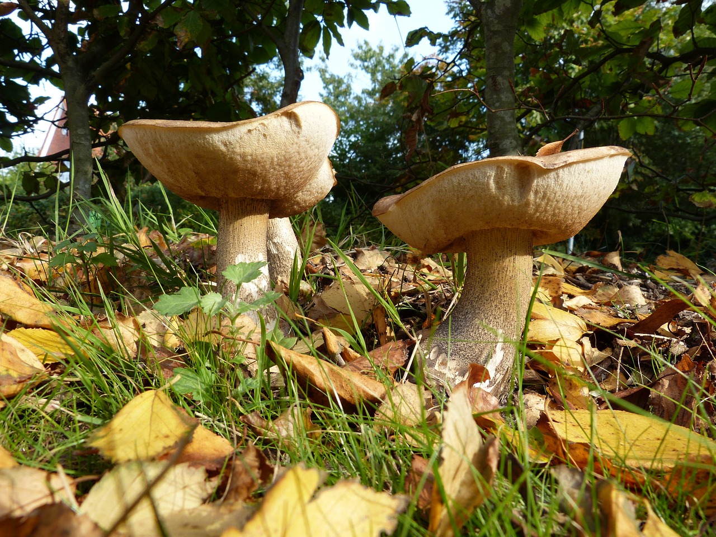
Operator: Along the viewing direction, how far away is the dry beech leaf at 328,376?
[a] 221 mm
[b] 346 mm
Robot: a
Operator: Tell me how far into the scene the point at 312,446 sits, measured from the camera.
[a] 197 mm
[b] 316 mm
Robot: a
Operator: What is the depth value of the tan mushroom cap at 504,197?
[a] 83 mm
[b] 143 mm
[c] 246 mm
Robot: c
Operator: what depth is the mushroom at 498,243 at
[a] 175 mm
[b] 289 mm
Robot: b
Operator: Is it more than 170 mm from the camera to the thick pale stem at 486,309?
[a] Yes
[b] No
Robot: a
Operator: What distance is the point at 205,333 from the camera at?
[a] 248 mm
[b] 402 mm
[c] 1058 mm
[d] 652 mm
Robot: a
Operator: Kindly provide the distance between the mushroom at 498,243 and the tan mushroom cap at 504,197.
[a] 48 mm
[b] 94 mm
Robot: a
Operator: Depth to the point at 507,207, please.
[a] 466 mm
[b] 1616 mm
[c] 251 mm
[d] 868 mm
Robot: c
